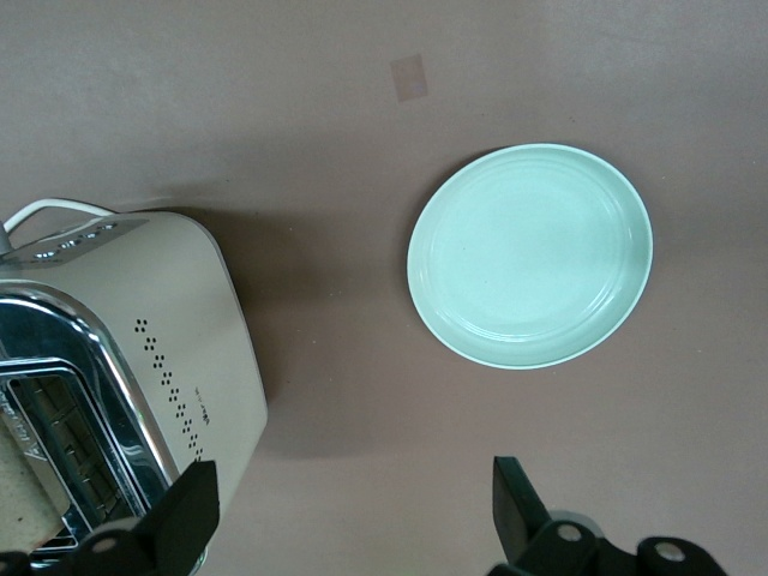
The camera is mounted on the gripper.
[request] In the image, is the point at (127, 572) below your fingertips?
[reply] yes
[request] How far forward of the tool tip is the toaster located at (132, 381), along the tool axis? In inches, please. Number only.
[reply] 4.2
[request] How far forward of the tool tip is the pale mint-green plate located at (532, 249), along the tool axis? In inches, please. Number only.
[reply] 9.4
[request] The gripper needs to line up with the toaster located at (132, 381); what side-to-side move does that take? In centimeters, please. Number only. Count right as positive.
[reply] -14.0
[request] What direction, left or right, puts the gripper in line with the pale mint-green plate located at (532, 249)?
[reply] right
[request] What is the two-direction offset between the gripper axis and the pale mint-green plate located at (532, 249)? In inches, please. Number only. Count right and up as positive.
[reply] [5.2, 3.1]
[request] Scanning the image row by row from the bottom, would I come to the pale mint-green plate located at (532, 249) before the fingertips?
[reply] no
